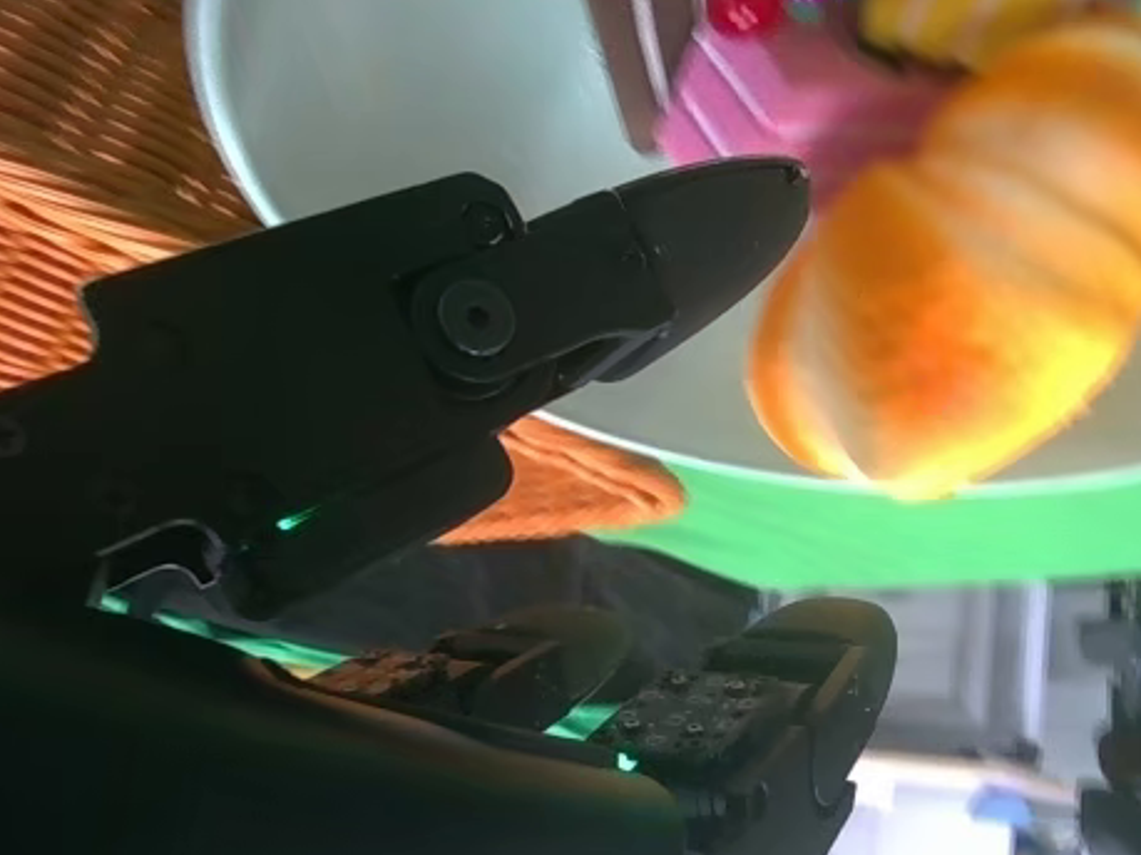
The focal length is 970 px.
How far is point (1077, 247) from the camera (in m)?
0.16
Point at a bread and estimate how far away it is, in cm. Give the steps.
Location: (978, 284)
Edges: (905, 158), (1102, 385)
Apparent span = √((1102 - 905)² + (385 - 158)²) = 301 px
True span ≈ 5.3 cm
Depth = focal length × true span / apparent span = 970 × 5.3 / 301 = 17.1 cm
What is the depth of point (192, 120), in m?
0.21
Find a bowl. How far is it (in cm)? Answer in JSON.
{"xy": [369, 68], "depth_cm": 17.1}
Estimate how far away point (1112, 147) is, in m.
0.16
